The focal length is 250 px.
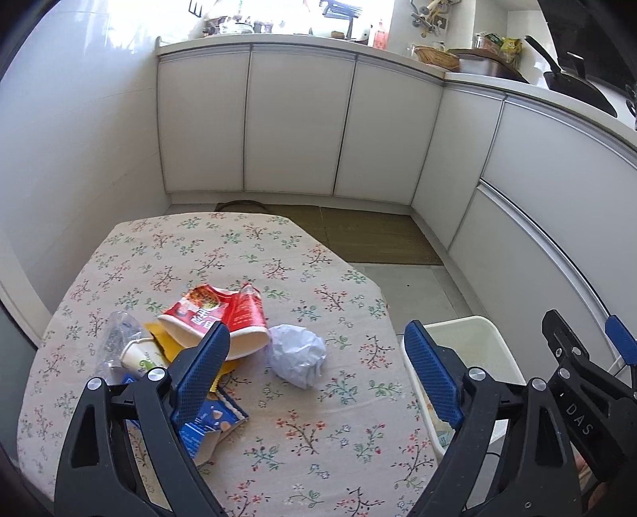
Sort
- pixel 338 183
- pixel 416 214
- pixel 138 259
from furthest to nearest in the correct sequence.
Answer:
pixel 416 214 > pixel 338 183 > pixel 138 259

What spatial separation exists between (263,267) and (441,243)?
80.2 centimetres

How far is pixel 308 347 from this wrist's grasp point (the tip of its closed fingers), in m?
0.138

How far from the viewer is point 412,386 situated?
0.282 metres

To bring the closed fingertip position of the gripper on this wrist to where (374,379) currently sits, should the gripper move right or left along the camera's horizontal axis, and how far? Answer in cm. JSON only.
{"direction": "right", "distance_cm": 7.3}

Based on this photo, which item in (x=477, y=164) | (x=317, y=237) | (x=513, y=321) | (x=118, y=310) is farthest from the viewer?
(x=317, y=237)

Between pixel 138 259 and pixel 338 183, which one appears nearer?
pixel 138 259

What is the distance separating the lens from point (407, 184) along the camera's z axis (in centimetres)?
108.9

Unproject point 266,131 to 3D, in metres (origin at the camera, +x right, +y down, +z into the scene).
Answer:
(-0.207, -0.518, 0.875)

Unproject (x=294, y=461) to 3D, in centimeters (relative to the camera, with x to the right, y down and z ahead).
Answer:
(-2.5, 21.8, 19.8)

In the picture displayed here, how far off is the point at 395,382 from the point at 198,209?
3.583ft

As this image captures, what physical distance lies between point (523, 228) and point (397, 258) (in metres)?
0.519

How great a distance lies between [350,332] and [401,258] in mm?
679

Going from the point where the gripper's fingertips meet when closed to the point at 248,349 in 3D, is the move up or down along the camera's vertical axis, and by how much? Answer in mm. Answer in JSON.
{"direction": "down", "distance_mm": 64}

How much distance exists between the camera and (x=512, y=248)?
0.541 meters

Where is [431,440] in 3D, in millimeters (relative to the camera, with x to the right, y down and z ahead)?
(141, 225, 220)

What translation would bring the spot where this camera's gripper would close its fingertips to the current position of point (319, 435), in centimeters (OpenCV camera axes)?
(0.1, 16.4, 9.7)

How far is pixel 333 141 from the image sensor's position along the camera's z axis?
0.935m

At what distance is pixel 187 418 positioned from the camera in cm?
6.2

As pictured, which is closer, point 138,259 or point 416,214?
point 138,259

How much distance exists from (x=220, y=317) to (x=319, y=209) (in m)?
0.924

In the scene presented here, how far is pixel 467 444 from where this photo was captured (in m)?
0.040

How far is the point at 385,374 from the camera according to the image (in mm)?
296

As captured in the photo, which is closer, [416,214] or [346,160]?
[346,160]

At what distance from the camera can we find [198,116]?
2.577ft

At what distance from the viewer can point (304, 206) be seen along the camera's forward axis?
1150mm

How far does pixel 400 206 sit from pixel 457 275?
0.489 m
